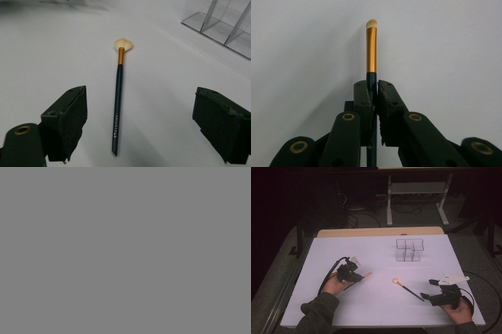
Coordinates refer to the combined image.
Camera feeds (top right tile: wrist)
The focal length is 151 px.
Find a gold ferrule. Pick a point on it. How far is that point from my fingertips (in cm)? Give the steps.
Where the fingertips would meet: pixel (372, 92), depth ≈ 11.2 cm
Gold ferrule: pixel (371, 44), depth ≈ 9.2 cm
Ahead = object depth - fingertip depth = 9.2 - 11.2 = -2.0 cm
Right of the fingertips ≈ -0.3 cm
Down from the fingertips ≈ -3.0 cm
Straight-line distance = sqrt(ahead^2 + right^2 + down^2) = sqrt((-2.0)^2 + (-0.3)^2 + (-3.0)^2) = 3.6 cm
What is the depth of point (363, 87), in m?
0.090
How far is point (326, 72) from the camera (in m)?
0.130
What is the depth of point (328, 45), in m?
0.136
